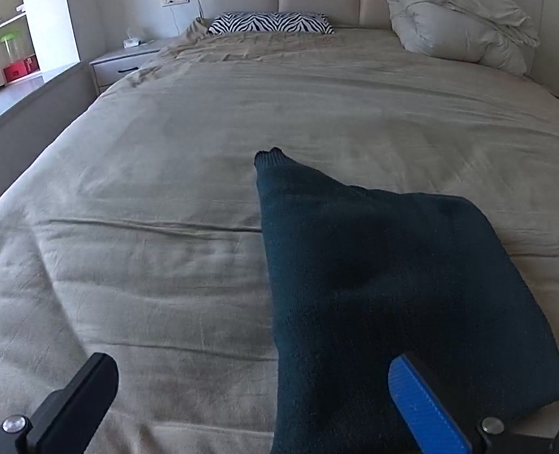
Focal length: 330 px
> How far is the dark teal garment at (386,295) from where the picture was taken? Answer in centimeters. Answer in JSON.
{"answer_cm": 22.8}
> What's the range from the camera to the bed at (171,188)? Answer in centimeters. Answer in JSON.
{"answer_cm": 37.9}
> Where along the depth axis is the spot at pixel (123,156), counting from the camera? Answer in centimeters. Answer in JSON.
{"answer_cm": 44.8}
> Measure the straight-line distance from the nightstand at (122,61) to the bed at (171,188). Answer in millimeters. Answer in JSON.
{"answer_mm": 1673}
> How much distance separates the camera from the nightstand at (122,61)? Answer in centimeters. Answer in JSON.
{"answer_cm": 156.0}
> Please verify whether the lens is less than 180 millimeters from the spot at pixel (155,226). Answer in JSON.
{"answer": false}
